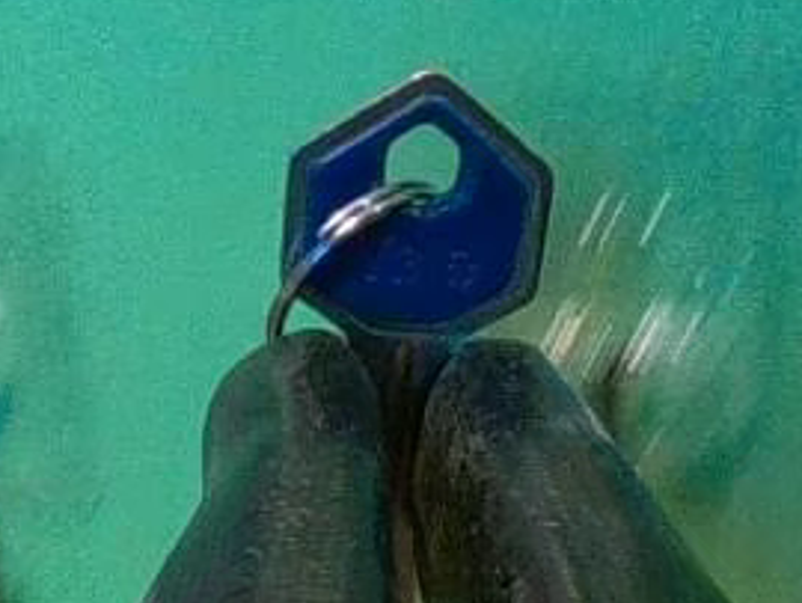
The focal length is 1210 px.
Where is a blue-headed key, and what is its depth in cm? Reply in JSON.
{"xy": [420, 227], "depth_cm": 9.7}
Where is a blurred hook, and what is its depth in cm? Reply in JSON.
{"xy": [663, 343], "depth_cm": 11.7}
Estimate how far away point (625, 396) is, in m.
0.12
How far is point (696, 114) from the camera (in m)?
0.11
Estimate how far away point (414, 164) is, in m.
0.10
